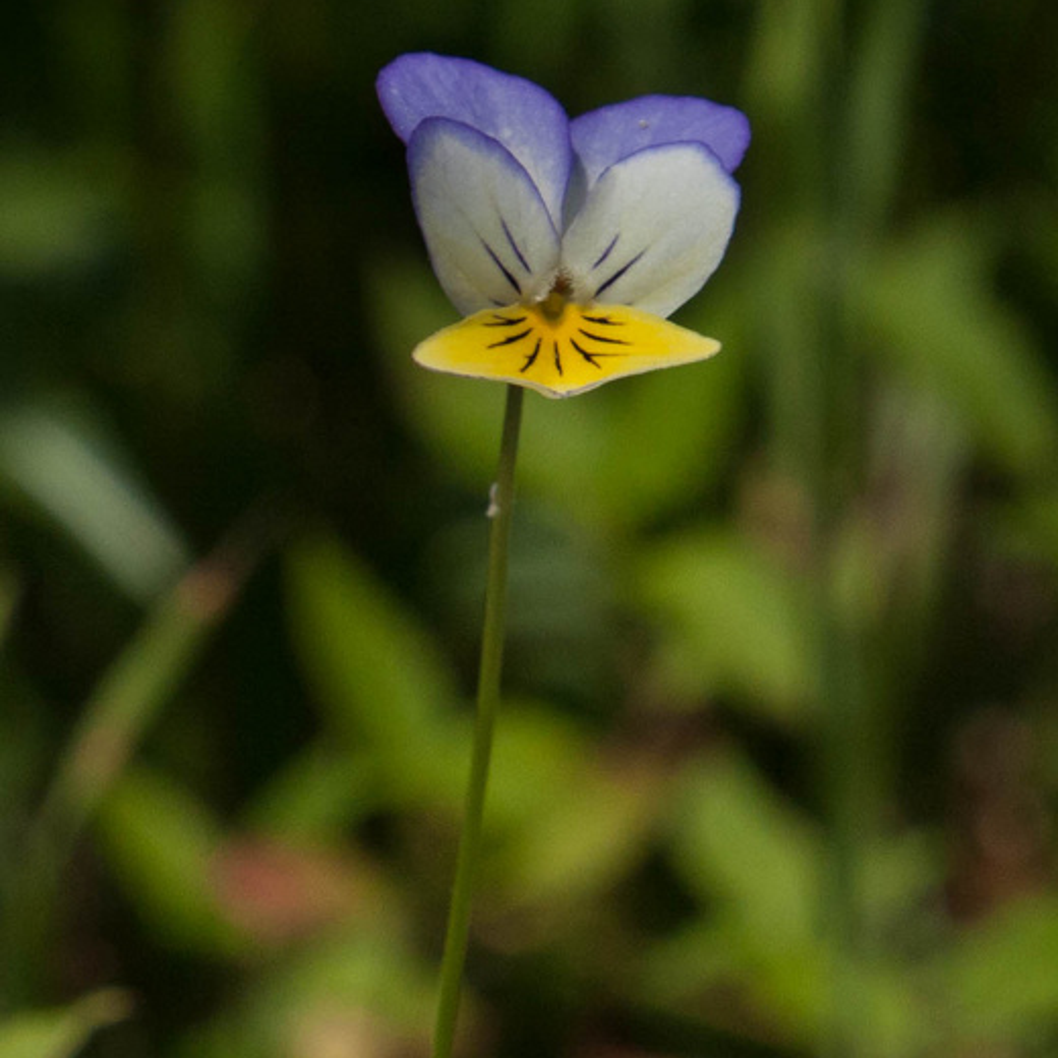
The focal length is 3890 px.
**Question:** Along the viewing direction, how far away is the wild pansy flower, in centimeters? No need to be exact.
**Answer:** 23

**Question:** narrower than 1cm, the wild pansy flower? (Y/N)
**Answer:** N.

